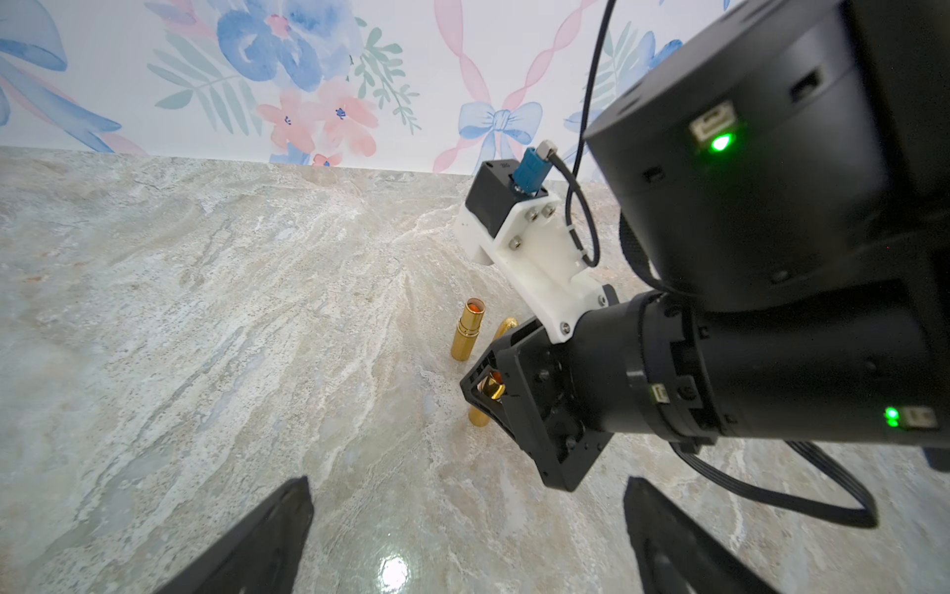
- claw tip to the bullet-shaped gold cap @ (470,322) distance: 175 mm
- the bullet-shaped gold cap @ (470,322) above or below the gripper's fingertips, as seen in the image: above
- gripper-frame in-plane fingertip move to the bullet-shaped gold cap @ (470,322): right by 1 mm / down by 48 mm
